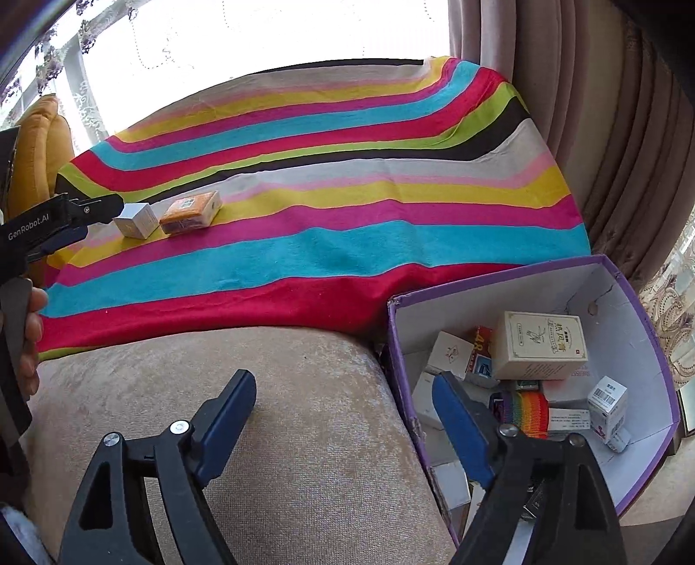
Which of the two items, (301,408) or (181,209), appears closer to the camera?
(301,408)

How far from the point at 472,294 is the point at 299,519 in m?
0.209

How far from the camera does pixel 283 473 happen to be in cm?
9.3

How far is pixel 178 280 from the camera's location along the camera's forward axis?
24.0 centimetres

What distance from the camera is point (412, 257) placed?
217mm

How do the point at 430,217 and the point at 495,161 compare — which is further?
the point at 495,161

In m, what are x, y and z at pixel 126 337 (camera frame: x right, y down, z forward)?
(-0.206, 0.035, 0.192)

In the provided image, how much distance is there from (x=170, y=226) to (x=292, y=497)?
1.063 feet

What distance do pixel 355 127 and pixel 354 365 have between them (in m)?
0.464

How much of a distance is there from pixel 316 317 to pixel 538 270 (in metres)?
0.214

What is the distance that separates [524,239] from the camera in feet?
0.766

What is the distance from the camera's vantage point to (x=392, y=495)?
3.78 inches

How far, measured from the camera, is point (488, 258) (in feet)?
0.698

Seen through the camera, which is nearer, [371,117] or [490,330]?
[490,330]

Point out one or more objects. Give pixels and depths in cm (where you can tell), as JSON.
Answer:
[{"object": "orange packet", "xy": [191, 213], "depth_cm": 26.8}, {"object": "beige cushion", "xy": [261, 413], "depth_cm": 11.6}, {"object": "cream carton", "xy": [539, 346], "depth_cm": 19.1}, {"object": "barcode", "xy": [601, 395]}, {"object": "rainbow-striped roll", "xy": [528, 411], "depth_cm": 18.8}, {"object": "purple box", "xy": [630, 283]}]

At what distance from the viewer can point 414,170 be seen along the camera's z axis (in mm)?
329

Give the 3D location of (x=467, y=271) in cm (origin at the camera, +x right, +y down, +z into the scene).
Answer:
(10.3, -2.4, 20.4)

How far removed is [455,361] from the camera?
23.4 centimetres
